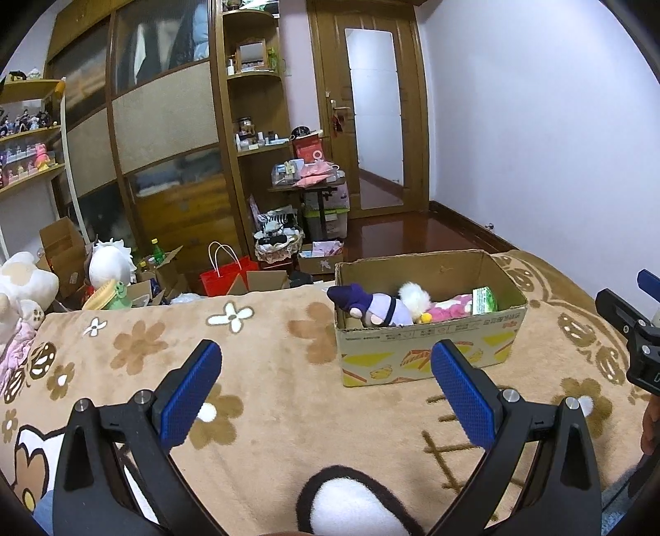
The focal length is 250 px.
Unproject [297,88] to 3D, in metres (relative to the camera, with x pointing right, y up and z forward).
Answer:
(-0.214, 1.319, 1.507)

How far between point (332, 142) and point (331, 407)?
1.841 metres

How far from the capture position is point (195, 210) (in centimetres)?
131.8

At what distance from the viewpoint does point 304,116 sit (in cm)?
161.9

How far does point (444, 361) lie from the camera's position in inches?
3.61

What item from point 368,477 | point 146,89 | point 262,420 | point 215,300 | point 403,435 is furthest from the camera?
point 146,89

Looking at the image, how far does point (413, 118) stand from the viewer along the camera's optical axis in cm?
174.3

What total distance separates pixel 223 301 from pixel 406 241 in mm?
1468

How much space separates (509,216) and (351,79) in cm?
151.4

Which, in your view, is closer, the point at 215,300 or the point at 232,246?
the point at 215,300

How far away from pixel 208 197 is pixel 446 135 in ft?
5.895

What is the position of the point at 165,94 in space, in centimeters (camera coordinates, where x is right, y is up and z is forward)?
(-84.9, 92.0, 89.5)

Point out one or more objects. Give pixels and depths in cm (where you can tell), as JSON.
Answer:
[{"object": "red paper bag", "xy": [225, 276], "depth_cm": 90.4}, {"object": "bed stand open cartons", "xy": [62, 247]}, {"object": "green packet", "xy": [485, 298], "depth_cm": 29.1}, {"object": "purple-and-lilac plush doll", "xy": [373, 307], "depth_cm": 26.8}, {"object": "brown flowered blanket", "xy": [264, 363], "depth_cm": 35.6}, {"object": "wooden door", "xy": [371, 111], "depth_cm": 172.7}]

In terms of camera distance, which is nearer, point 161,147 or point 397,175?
point 161,147

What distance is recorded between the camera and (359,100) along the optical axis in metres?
1.674

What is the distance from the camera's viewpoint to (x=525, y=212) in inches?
43.88

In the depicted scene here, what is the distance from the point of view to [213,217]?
1351 mm

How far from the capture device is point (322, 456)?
0.740 ft
